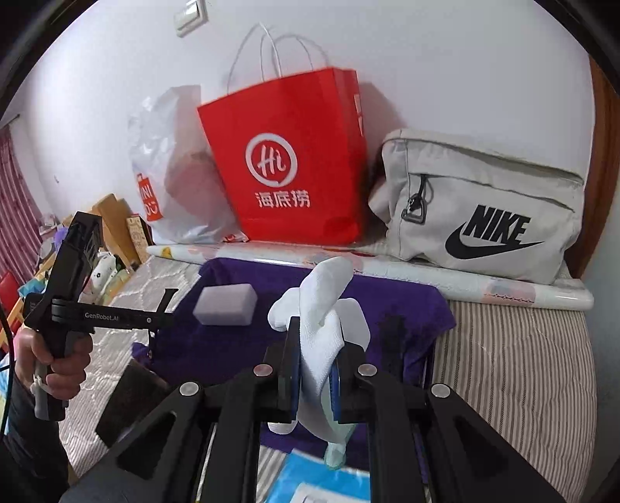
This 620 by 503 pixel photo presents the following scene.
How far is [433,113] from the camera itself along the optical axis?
0.961 feet

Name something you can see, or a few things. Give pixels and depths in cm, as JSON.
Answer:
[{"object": "white glove", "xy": [321, 310], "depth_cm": 10.8}, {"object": "red paper bag", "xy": [294, 163], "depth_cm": 31.1}, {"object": "grey Nike bag", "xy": [484, 209], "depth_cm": 22.9}, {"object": "rolled sheet", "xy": [465, 281], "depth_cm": 25.5}, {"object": "white plastic bag", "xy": [170, 170], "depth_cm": 33.7}, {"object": "sponge", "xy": [227, 304], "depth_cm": 29.2}]

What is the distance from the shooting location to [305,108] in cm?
25.4

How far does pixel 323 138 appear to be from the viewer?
0.276 meters

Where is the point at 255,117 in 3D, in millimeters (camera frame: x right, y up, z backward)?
(-83, 203, -279)

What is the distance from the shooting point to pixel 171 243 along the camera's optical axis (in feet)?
1.470

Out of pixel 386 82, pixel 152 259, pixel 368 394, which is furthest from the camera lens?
pixel 152 259

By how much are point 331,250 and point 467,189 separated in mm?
216

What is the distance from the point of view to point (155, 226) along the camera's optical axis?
1.374 feet

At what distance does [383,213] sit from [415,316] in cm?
15.9

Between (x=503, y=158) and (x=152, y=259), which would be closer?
(x=503, y=158)

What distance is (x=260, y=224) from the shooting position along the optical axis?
1.367ft

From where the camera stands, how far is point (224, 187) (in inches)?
15.51

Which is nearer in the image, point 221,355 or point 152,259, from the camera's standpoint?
point 221,355

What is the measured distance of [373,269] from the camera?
0.295m

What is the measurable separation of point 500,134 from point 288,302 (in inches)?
16.62

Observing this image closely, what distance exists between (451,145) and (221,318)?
0.366 metres

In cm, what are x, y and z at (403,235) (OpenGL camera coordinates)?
(11.7, 3.8, -30.1)
